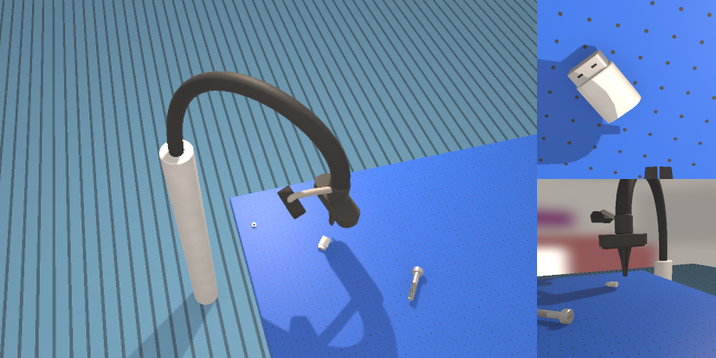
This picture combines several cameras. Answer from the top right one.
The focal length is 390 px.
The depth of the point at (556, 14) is 18cm.
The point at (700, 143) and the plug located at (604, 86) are 6cm apart.
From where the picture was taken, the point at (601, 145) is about 21cm away.
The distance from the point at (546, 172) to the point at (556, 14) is 9cm.
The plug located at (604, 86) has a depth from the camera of 18cm.
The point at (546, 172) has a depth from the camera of 22cm.
